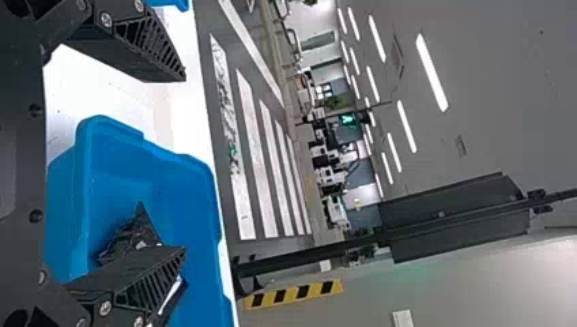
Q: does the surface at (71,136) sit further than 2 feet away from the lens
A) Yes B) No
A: B) No
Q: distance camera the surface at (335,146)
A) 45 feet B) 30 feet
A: B) 30 feet
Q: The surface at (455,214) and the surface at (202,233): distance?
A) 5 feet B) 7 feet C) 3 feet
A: A) 5 feet
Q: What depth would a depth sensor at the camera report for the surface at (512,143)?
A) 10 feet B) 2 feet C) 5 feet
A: A) 10 feet
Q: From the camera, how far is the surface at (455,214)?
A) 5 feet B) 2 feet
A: A) 5 feet
